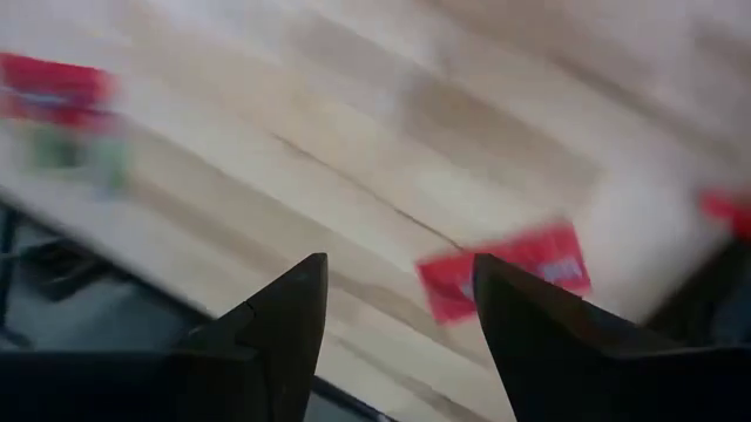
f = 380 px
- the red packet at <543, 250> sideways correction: Right 11.2 cm
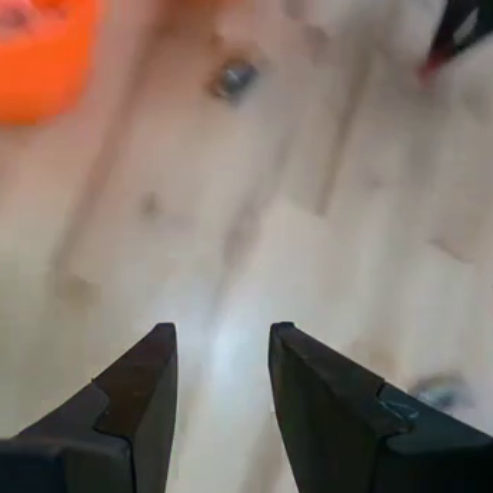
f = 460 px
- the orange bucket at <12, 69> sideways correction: Left 10.2 cm
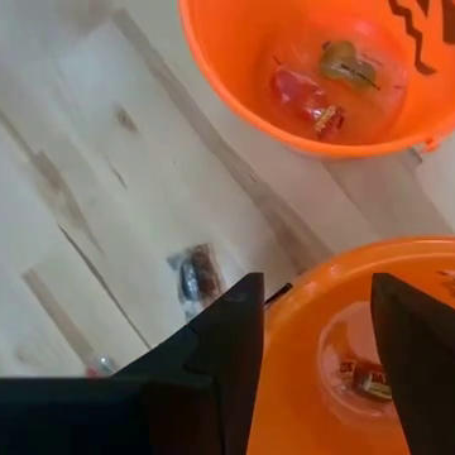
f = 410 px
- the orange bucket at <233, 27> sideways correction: Left 4.1 cm
